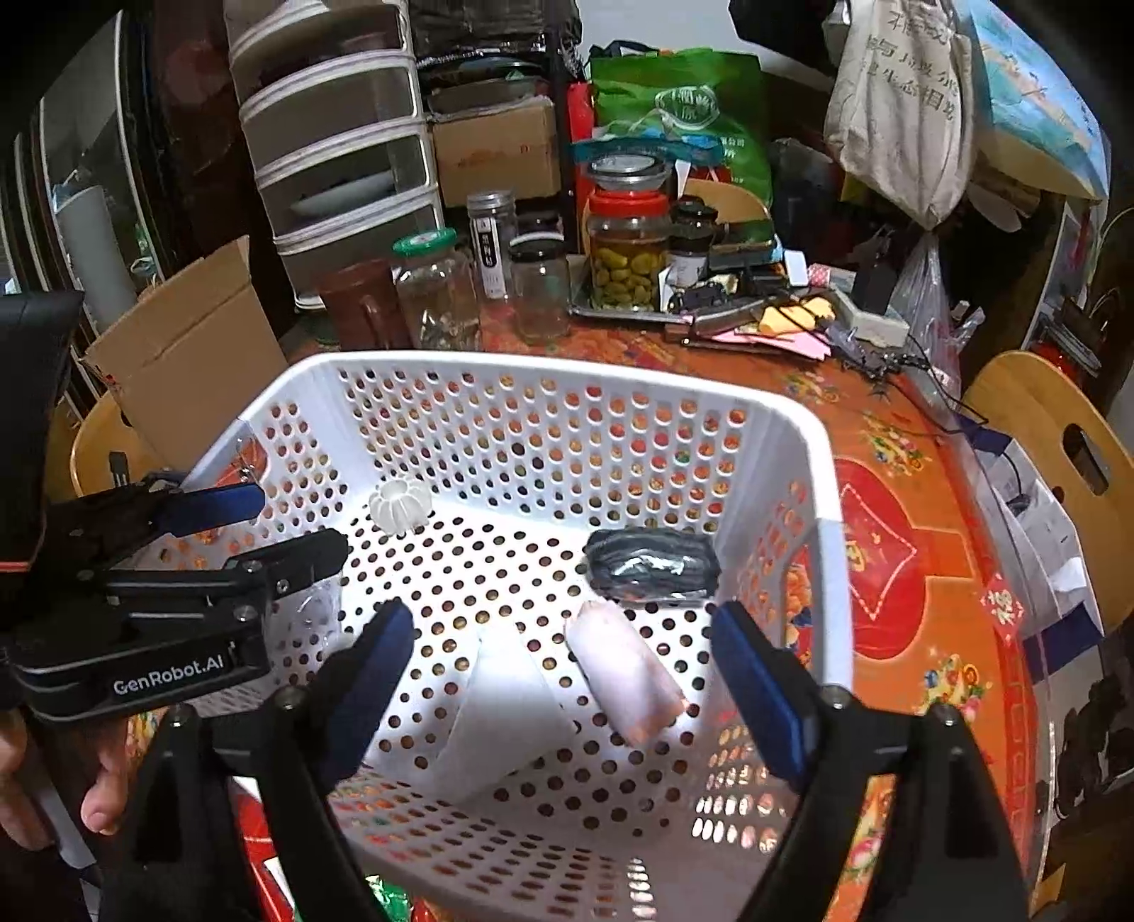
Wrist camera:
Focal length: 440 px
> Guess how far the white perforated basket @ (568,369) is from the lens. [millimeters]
Its depth is about 208mm.
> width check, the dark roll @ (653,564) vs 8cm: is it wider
No
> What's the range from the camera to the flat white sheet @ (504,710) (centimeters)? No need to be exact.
20cm or so.
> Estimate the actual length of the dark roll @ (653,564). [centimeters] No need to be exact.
That's around 7cm.
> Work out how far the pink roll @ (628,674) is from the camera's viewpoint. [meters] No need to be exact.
Roughly 0.19m from the viewpoint.
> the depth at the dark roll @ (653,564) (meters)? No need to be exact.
Maybe 0.22m.
